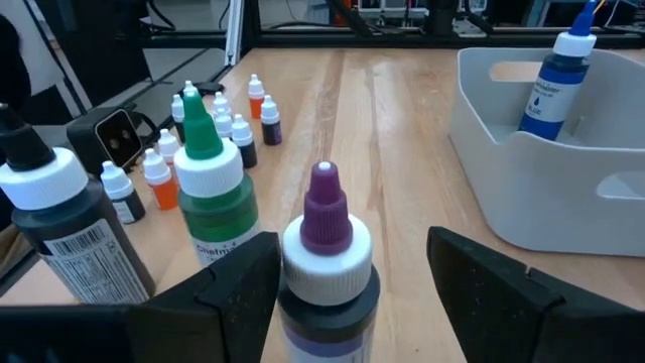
Pick the blue-tipped bottle at <565, 66> as your reference: is the white cap at <117, 183> to the left or to the right in the frame?
Answer: Left.
Should the gripper move to the right or to the left in order to pull away from the green bottle at <218, 205>?
Answer: Right.
Direction in the image for moving the blue-tipped bottle at <565, 66> to the white cap at <117, 183>? Answer up or down.
Answer: Down.
The green bottle at <218, 205> doesn't move, so does the blue-tipped bottle at <565, 66> have to travel farther from the camera or closer to the camera to get to it?
Answer: Closer.
To reach the white cap at <117, 183>, which is stationary, would the green bottle at <218, 205> move closer to the camera or farther from the camera?
Answer: Farther.
vertically in the picture, does the blue-tipped bottle at <565, 66> go down or up to reach the green bottle at <218, 205>?
Answer: Down.
